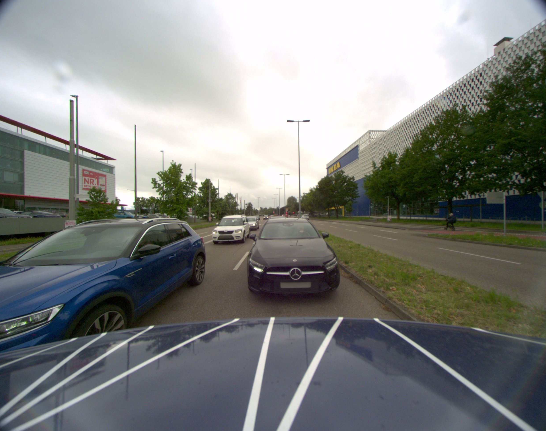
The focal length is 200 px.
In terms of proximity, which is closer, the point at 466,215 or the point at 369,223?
the point at 369,223

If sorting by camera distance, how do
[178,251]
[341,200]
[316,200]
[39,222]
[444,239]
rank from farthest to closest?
1. [316,200]
2. [341,200]
3. [39,222]
4. [444,239]
5. [178,251]

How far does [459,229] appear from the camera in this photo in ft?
60.6

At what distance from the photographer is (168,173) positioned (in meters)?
30.6

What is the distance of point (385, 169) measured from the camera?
1595 inches

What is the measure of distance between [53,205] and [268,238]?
9627 centimetres

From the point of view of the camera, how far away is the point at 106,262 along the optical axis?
3.61 metres

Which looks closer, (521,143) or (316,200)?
(521,143)

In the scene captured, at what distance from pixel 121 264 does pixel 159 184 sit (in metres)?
32.6

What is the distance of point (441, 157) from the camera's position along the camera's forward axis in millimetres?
26929

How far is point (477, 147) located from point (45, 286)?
33.5 metres

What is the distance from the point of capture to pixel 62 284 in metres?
2.15

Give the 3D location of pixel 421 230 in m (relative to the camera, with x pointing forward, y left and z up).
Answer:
(20.48, -14.97, -1.58)

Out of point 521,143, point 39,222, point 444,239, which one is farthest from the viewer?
point 521,143

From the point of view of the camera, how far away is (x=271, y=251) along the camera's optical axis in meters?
4.13

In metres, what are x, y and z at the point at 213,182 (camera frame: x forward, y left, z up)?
(48.06, 14.27, 7.74)

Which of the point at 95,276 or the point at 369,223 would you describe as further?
the point at 369,223

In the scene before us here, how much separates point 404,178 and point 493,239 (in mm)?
21267

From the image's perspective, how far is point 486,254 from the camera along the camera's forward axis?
330 inches

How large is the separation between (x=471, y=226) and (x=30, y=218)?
136 ft

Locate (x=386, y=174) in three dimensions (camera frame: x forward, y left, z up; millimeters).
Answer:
(39006, -21738, 7936)

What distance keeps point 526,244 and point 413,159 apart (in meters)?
23.2

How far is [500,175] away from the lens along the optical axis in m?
19.9
